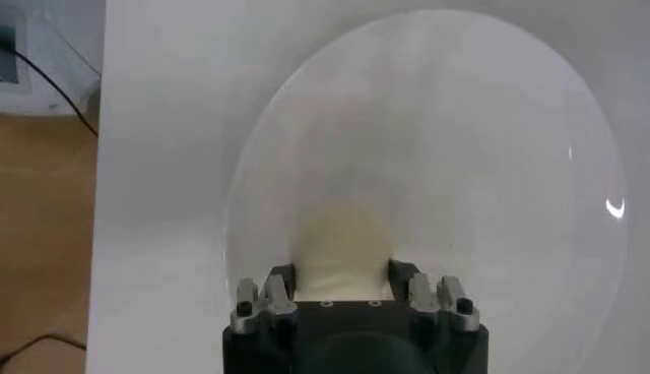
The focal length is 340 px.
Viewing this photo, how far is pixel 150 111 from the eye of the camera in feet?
0.699

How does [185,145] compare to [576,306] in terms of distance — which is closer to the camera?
[185,145]

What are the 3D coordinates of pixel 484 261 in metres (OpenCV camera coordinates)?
(0.126, 0.055, 0.266)

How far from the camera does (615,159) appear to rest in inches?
10.02

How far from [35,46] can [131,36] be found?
2.059 feet

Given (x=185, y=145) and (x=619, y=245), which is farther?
(x=619, y=245)

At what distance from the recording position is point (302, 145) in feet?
0.730

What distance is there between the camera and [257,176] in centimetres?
21.3

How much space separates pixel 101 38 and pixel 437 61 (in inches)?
27.24

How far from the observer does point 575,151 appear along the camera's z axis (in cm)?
25.8

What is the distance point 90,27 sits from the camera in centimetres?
63.5

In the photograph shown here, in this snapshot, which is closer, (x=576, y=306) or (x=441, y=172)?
(x=441, y=172)

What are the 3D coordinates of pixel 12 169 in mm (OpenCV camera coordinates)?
(-776, -59, 816)

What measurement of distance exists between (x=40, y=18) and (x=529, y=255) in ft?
2.855

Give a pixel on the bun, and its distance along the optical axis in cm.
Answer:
(340, 249), 24.1 cm

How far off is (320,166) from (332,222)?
0.142 ft

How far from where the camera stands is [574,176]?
0.859 feet

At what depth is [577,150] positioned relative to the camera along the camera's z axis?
25.7 cm
